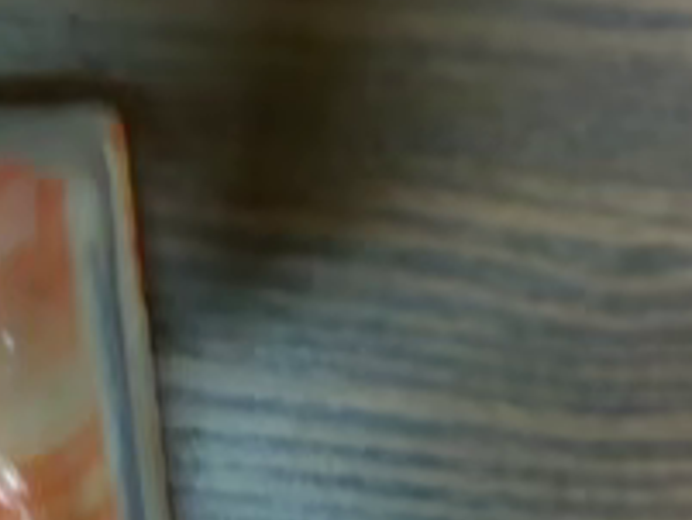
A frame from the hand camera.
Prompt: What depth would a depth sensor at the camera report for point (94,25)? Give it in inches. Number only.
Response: 4.1

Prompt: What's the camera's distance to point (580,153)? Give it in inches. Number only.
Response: 4.5

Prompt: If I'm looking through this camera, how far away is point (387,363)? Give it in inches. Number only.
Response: 4.8

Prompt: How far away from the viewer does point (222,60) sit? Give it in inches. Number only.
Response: 4.2

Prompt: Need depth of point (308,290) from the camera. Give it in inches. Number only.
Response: 4.6

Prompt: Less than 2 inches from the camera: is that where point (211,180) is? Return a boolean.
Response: false

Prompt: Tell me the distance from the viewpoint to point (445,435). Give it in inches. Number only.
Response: 5.0

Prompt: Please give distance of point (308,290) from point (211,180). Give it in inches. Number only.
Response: 0.6

